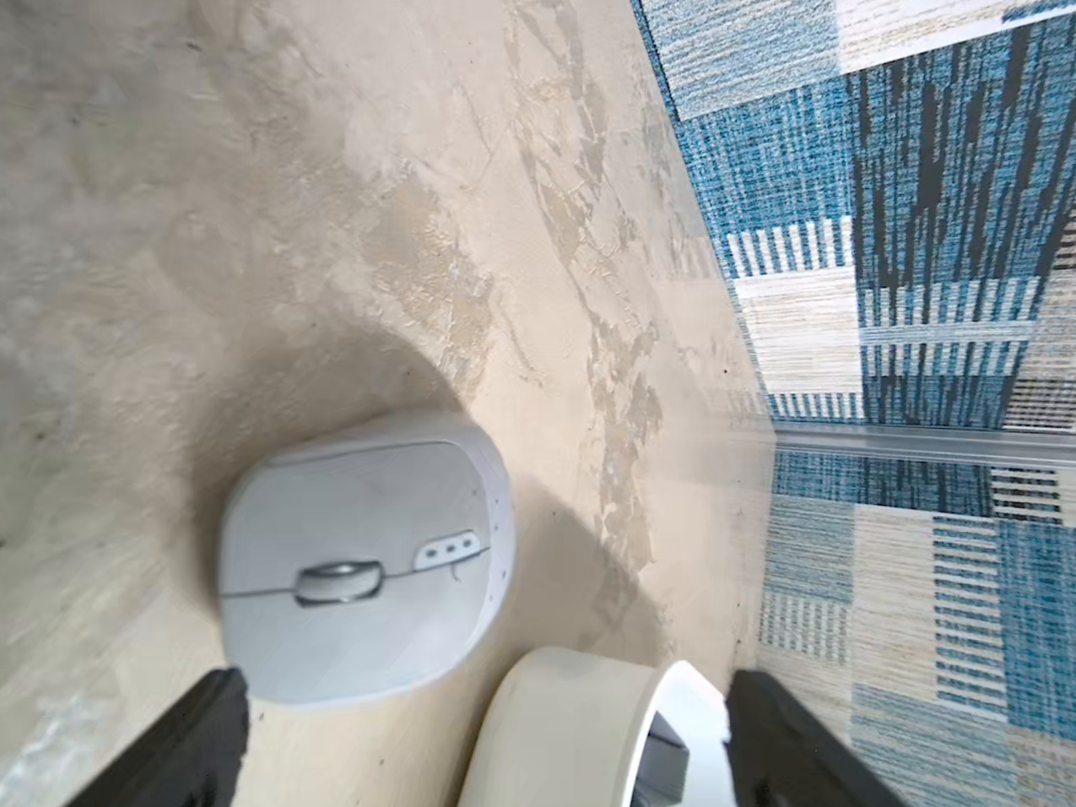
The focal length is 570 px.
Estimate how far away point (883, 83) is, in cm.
38.5
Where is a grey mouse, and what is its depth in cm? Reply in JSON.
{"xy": [364, 562], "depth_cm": 12.5}
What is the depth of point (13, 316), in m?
0.098
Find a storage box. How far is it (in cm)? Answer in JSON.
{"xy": [551, 760], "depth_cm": 18.4}
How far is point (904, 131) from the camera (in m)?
0.410
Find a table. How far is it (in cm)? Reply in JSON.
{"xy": [60, 235], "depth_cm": 10.3}
